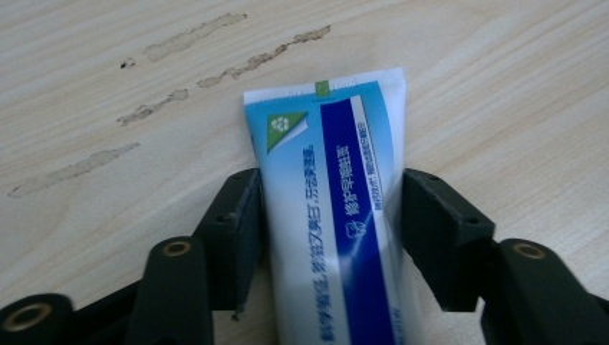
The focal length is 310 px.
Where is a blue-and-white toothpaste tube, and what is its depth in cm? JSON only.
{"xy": [326, 125], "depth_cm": 9.1}
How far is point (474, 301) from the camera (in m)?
0.072
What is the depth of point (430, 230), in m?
0.078
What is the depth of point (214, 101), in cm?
12.3
